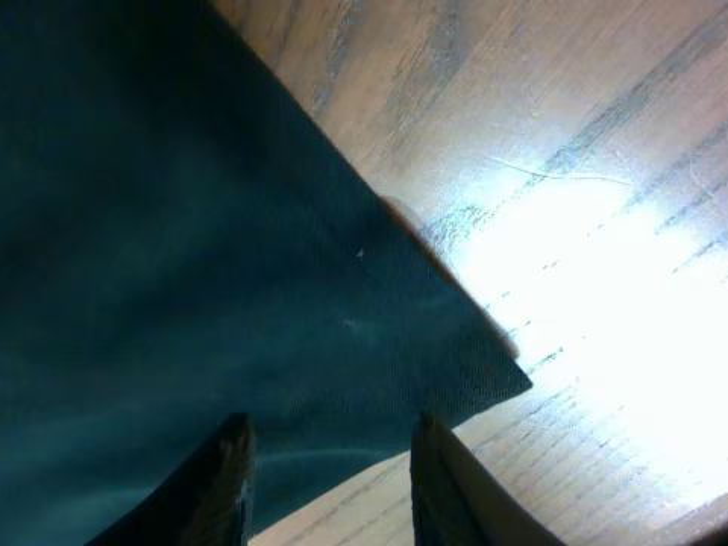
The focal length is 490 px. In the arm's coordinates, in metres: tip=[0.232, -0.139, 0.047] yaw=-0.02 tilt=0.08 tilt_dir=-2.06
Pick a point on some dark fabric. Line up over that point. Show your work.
Dark fabric: at (141, 272)
Spot straight below the gripper: (341, 289)
Offset right in the picture ≈ -0.062 m
Offset up in the picture ≈ 0.004 m
Picture right, in the arm's axes = (cos(yaw), sin(yaw)) = (cos(-0.02), sin(-0.02)) = (1.000, -0.020)
Picture up, in the arm's axes = (-sin(yaw), cos(yaw)) = (0.020, 1.000)
Move = offset right · picture right + offset up · picture up = -0.062 · (1.000, -0.020) + 0.004 · (0.020, 1.000) = (-0.062, 0.005) m
New position = tip + move = (0.232, -0.139) + (-0.062, 0.005) = (0.170, -0.134) m
Length of the move = √((-0.062)² + 0.005²) = 0.062 m
Already lined up (within 0.02 m)? 0.062 ≥ 0.02, so no
